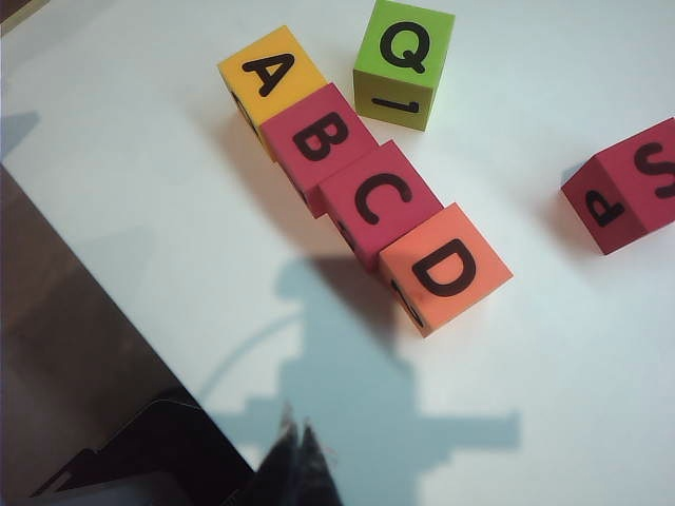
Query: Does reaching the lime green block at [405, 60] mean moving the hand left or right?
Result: The lime green block at [405, 60]? right.
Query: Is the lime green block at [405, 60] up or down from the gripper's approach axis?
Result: For pointing at the lime green block at [405, 60], the required vertical shift in the gripper's own frame is up.
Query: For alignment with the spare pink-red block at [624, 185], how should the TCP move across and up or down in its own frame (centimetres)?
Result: The gripper should go 15.3 centimetres right and 2.1 centimetres down.
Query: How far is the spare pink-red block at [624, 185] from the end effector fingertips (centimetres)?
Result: Roughly 23.4 centimetres.
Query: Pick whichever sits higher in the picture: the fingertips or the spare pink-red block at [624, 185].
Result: The spare pink-red block at [624, 185] is higher in the picture.
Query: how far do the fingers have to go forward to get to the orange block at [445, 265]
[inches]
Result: About 5.8 inches along the axis.
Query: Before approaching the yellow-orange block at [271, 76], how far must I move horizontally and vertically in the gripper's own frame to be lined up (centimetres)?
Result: The alignment correction needed for the yellow-orange block at [271, 76] in the tool frame is 3.9 centimetres left and 2.1 centimetres up.
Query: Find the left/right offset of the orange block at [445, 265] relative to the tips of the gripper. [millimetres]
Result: For the orange block at [445, 265]: 59 millimetres right.
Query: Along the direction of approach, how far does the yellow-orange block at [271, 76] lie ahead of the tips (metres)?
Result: Around 0.234 metres forward.
